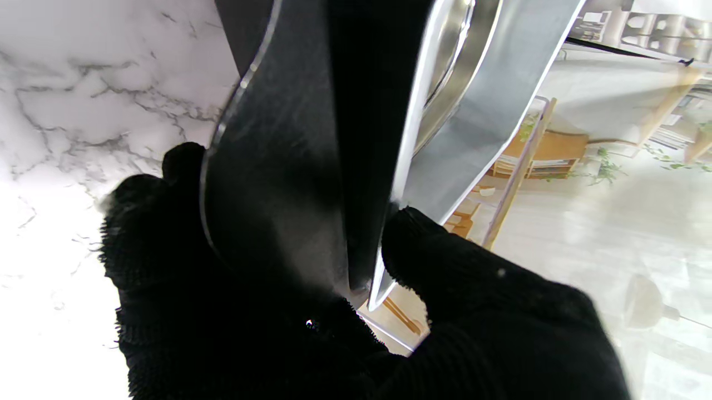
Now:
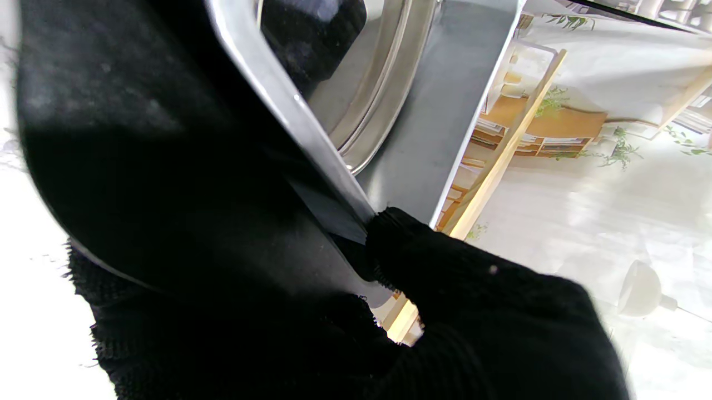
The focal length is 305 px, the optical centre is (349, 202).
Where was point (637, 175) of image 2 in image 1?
[624, 191]
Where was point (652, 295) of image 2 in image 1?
[655, 306]
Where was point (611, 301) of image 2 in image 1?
[617, 315]
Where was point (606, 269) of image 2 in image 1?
[608, 284]
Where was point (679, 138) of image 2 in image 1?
[657, 154]
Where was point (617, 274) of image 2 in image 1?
[619, 288]
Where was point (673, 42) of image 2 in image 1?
[639, 67]
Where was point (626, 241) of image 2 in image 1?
[623, 255]
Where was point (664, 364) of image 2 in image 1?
[676, 374]
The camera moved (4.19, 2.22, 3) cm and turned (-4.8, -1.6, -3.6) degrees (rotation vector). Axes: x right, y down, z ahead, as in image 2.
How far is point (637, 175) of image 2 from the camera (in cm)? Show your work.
In image 1: (624, 191)
Lens distortion: small
Without the rotation = (624, 191) rotated by (4.8, 1.6, 3.6) degrees = (642, 183)
Parallax in y = 183 − 175 = 8 px, too small to triangulate
Estimated depth ≈ 83.2 cm
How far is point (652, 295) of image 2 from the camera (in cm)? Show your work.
In image 1: (655, 306)
Lens distortion: too large to triangulate
Estimated depth ≈ 64.9 cm
